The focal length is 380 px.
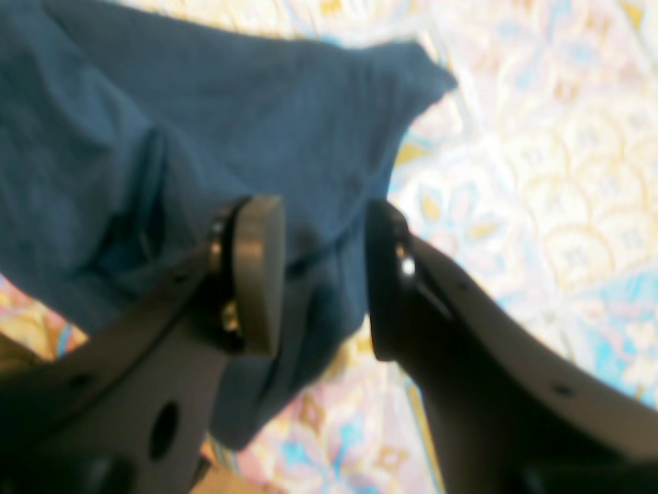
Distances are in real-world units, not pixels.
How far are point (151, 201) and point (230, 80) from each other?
78 millimetres

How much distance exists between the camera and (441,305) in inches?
3.02

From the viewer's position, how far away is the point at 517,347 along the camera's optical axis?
0.210ft

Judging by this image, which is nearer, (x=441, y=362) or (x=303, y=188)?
(x=441, y=362)

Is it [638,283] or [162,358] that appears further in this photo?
[638,283]

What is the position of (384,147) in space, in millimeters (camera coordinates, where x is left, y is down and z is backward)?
(-27, -50, -189)

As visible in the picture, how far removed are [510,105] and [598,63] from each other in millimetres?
54

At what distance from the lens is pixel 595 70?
20.9 cm

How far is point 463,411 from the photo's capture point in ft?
0.236

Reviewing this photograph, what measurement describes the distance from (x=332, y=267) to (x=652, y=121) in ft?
0.613

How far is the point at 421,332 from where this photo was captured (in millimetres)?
85

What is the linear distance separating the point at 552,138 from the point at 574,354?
0.112 m

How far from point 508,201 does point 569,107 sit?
0.063 meters

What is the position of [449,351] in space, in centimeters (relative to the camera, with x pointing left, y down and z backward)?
(-2.3, 2.0, -7.4)

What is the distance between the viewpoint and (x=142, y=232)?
18.5cm

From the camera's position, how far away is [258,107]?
0.646 ft

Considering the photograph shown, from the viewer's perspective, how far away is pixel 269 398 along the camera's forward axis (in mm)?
181

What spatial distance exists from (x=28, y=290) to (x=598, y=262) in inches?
11.53

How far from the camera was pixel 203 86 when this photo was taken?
202mm

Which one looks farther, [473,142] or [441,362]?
[473,142]

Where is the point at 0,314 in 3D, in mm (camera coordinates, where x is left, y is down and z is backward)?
(193, 40, -213)
